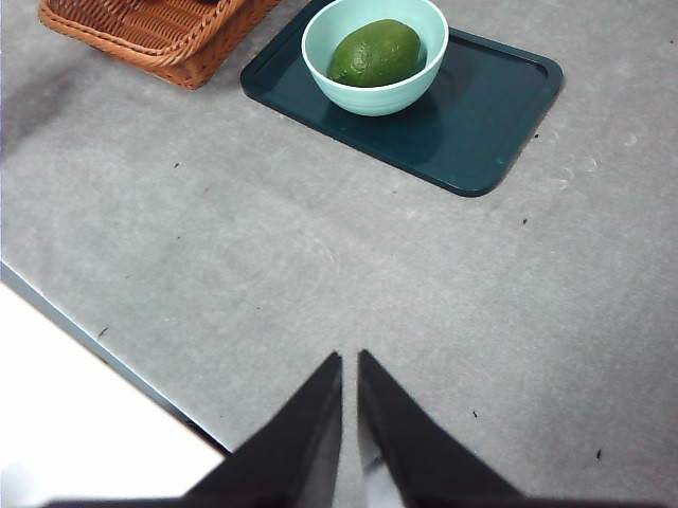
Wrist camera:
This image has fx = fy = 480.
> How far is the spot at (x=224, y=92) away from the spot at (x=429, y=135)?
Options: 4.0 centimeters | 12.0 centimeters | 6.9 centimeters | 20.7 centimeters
20.7 centimeters
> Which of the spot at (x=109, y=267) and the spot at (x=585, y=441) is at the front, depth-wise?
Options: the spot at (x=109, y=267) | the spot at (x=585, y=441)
the spot at (x=585, y=441)
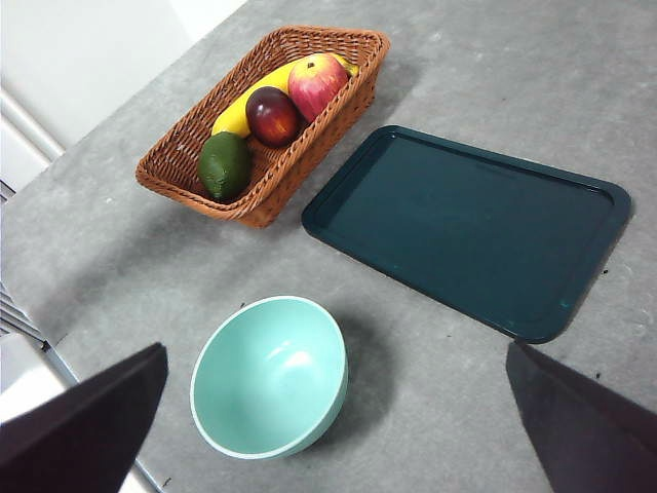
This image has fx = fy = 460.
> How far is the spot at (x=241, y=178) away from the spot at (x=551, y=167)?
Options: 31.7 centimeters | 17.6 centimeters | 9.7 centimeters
31.7 centimeters
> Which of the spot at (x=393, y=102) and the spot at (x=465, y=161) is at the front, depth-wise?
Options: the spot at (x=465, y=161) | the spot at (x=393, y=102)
the spot at (x=465, y=161)
